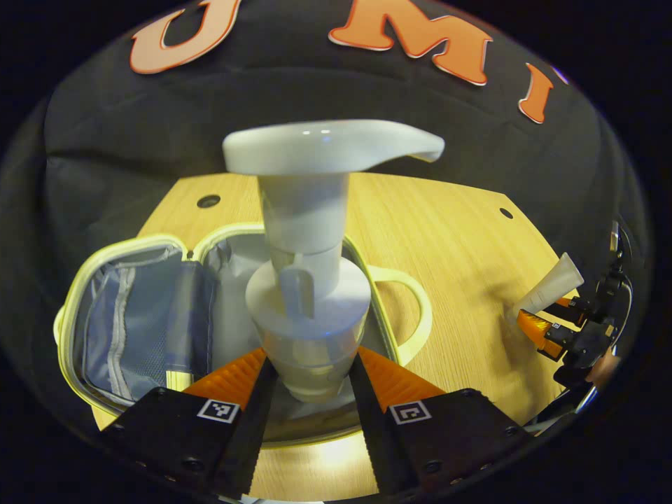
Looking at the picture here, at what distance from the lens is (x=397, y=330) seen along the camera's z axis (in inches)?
12.30

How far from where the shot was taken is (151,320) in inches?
8.16

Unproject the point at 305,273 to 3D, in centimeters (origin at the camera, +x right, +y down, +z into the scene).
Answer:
(-0.9, 0.7, 6.5)

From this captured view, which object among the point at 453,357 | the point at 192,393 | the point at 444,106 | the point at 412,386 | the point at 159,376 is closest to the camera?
the point at 192,393

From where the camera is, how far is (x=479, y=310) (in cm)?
35.1

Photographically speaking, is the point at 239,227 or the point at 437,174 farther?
the point at 437,174

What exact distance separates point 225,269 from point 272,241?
0.303m

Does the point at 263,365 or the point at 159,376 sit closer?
the point at 263,365

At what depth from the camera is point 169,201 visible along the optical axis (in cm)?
45.0

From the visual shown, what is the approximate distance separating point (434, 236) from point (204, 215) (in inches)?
20.51

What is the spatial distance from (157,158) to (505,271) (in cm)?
91.8

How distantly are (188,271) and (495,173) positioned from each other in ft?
3.022

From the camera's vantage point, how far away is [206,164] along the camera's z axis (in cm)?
45.6

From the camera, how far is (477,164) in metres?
0.575

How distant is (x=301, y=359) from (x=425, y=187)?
67.3 centimetres

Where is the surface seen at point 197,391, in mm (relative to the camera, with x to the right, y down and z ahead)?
(-61, 72, 68)

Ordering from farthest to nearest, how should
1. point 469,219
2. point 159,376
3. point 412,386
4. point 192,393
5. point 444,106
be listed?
point 469,219 → point 444,106 → point 159,376 → point 412,386 → point 192,393

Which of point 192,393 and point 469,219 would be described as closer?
point 192,393

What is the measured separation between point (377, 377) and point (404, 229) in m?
0.423

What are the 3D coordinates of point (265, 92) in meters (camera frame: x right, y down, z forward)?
(-0.124, -0.355, 0.313)

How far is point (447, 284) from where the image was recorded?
1.269 feet

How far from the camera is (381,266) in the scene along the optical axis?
400mm

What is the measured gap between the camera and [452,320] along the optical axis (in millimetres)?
332
